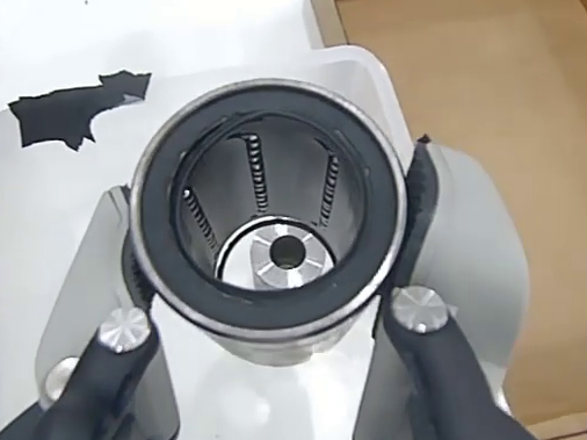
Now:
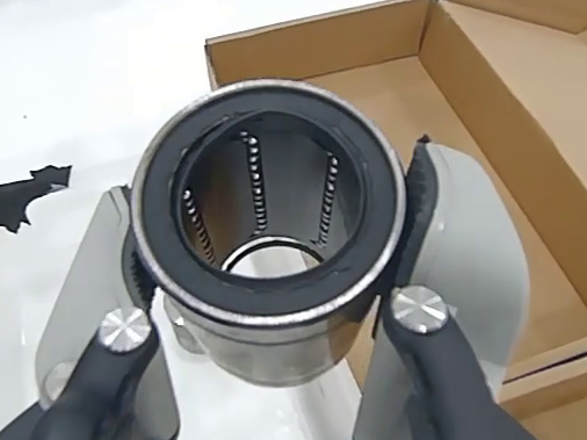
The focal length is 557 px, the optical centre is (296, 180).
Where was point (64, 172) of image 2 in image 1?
[141, 80]
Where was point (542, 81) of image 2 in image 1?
out of view
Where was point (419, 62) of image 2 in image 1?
out of view
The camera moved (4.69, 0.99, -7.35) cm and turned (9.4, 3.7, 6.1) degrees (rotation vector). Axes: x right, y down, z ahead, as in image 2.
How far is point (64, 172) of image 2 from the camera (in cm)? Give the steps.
Match in image 1: (141, 80)
Lens distortion: small
Corrected for the turn = (141, 80) rotated by (-9.4, -3.7, -6.1) degrees = (99, 190)
Disparity in x = 99 − 64 = 35 px
Pixels from centre = 99 − 296 = -197 px
Depth = (focal length × move right − pixels from centre × move ahead) ÷ disparity = (557 × 4.69 − (-197) × (-7.35)) ÷ 35 = (2612.33 − 1447.95) ÷ 35 = 1164.38 ÷ 35 = 33.3 cm
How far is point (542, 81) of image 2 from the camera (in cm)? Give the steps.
Match in image 1: out of view, so can't triangulate
Estimated depth ≈ 45.1 cm
